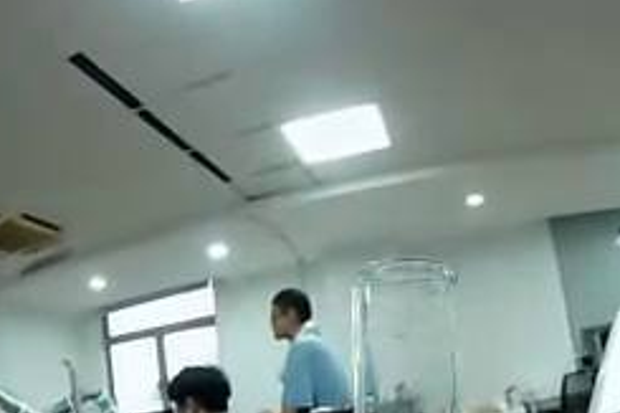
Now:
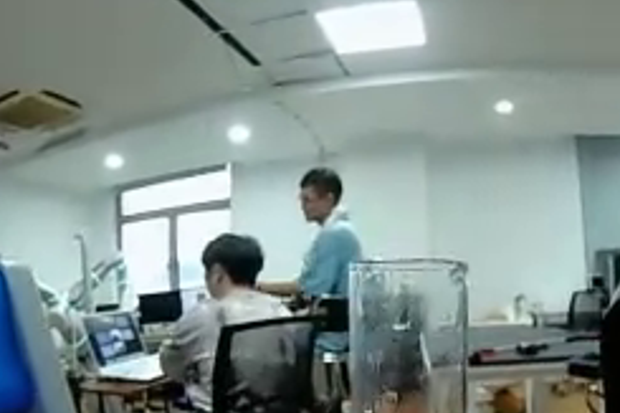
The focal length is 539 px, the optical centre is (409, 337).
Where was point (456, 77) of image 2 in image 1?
[424, 175]
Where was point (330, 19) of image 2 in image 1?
[294, 130]
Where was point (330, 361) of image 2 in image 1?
out of view
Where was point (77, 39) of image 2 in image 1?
[50, 163]
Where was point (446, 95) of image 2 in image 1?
[416, 194]
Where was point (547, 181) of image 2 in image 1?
[525, 267]
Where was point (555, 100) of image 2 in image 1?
[523, 186]
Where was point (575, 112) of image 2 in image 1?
[544, 195]
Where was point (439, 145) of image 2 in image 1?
[415, 245]
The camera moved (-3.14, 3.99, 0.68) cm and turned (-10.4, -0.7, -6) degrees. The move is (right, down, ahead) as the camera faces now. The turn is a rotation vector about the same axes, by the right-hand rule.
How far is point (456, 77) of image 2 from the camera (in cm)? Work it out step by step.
Match in image 1: (424, 175)
Lens distortion: too large to triangulate
Depth by eye ≈ 356.6 cm
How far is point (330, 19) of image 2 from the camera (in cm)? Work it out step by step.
Match in image 1: (294, 130)
Lens distortion: too large to triangulate
Depth by eye ≈ 270.8 cm
